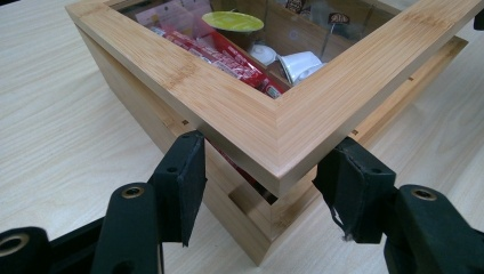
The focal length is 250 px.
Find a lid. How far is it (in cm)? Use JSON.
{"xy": [231, 21], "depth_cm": 20.4}
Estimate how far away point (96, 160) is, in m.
0.212
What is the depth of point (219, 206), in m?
0.149
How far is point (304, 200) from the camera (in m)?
0.119
